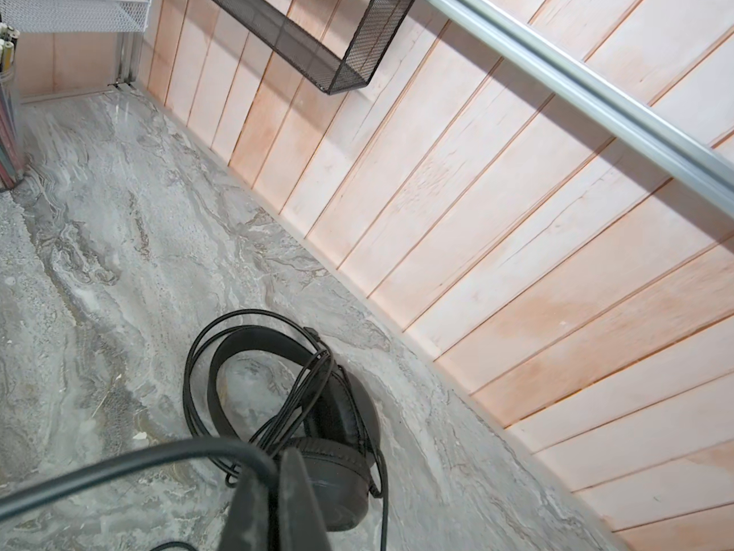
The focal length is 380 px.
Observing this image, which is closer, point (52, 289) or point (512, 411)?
point (52, 289)

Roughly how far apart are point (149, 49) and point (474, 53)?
58.1 centimetres

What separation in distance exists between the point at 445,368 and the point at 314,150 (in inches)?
15.60

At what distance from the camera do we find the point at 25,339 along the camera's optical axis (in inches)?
12.55

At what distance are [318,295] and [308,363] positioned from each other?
179mm

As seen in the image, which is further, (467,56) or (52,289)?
(467,56)

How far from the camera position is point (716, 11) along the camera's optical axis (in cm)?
42.1

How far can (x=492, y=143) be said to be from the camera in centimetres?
52.6

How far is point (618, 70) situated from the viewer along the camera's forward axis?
0.458m

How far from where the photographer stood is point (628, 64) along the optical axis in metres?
0.454

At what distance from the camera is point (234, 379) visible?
0.435 metres

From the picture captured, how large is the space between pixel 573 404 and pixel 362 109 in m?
0.487

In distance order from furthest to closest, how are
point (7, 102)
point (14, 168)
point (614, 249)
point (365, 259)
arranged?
point (365, 259)
point (614, 249)
point (14, 168)
point (7, 102)

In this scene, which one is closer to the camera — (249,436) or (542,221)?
(249,436)

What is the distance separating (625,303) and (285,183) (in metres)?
0.487

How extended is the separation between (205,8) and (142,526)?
68.4cm

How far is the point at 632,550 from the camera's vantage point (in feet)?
2.249

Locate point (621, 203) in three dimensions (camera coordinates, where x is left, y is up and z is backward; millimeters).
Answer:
(-271, 79, -510)

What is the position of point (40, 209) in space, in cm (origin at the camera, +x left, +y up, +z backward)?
(41.2, 7.8, -39.8)

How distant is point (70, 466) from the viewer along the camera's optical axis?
11.60 inches

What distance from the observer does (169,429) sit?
0.362m

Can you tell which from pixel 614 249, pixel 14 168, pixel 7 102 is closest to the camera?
pixel 7 102

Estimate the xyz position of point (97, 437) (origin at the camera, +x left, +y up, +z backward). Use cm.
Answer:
(25.2, -14.5, -31.8)
